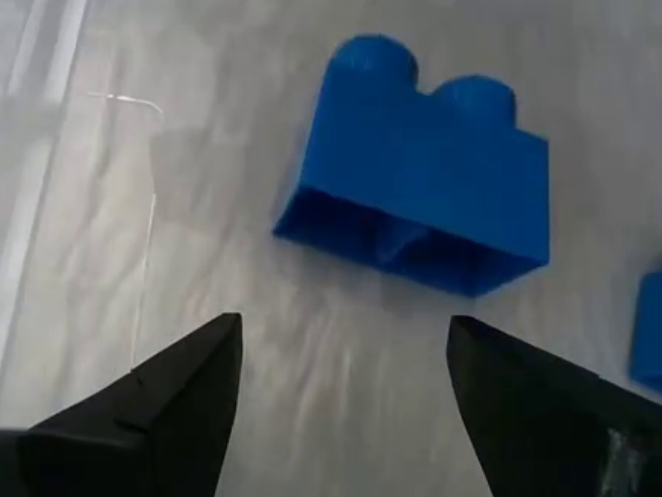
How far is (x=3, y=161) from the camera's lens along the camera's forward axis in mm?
122

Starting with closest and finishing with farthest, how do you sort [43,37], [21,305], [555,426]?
[555,426]
[21,305]
[43,37]

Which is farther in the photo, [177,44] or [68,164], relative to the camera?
[177,44]

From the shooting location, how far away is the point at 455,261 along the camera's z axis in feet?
0.487

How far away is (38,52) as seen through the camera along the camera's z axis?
13.6 centimetres

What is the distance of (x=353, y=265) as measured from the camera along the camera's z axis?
14.4cm

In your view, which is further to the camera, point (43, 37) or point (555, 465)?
point (43, 37)

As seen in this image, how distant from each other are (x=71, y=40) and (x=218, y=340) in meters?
0.111

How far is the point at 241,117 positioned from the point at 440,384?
0.321 ft

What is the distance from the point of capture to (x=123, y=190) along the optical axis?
130 mm

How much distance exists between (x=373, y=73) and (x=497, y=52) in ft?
0.309

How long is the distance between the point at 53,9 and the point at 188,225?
0.081m

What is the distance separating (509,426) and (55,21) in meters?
0.160

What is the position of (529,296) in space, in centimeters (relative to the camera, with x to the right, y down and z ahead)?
(6.2, 1.5, 16.1)

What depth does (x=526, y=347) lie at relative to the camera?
89 mm

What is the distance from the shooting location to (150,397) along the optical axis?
6.6 cm

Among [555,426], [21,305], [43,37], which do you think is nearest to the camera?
[555,426]

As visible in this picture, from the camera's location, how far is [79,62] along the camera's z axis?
0.139 metres

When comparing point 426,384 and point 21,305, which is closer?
point 21,305

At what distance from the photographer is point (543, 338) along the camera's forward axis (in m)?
0.157

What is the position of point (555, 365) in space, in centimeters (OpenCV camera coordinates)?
(3.5, 1.9, 8.0)

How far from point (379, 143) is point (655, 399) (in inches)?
4.65

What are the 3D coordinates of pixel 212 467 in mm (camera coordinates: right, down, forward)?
(-21, 38, 83)
